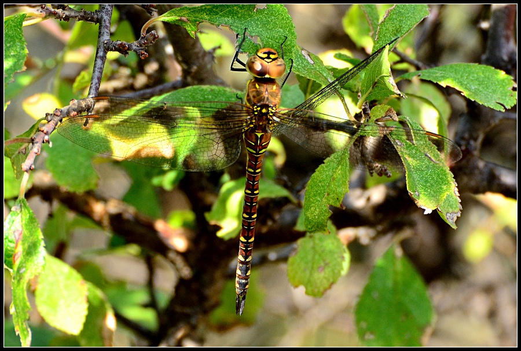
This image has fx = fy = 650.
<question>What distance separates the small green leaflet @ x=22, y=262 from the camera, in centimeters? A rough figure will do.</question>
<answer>13</answer>
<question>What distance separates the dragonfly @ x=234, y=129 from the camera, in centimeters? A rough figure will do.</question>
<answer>16</answer>
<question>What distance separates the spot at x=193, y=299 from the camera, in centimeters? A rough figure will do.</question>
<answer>19</answer>
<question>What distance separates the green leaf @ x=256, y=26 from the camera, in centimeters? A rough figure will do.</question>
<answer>13</answer>
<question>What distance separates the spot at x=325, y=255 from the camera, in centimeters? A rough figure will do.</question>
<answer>16</answer>
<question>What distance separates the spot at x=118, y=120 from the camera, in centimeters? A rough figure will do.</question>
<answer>15</answer>
